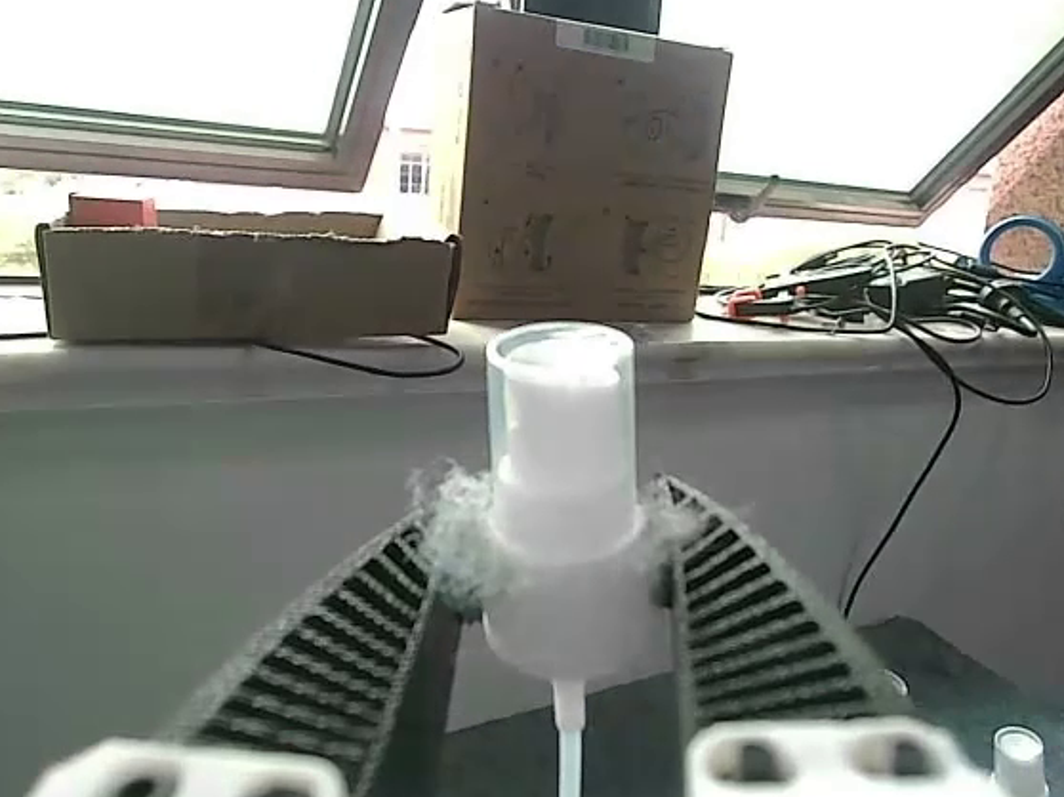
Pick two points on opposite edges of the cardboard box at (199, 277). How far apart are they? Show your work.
True span ≈ 18.5 cm
Opposite edges: (42, 275), (452, 281)
Apparent span = √((452 − 42)² + (281 − 275)²) = 410 px
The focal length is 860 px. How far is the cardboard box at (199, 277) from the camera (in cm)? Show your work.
Depth = focal length × true span / apparent span = 860 × 18.5 / 410 = 38.8 cm
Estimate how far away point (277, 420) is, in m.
0.459
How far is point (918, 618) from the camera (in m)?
0.790
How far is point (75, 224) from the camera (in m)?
0.396
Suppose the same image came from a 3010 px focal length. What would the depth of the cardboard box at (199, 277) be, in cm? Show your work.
Depth = focal length × true span / apparent span = 3010 × 18.5 / 410 = 135.8 cm
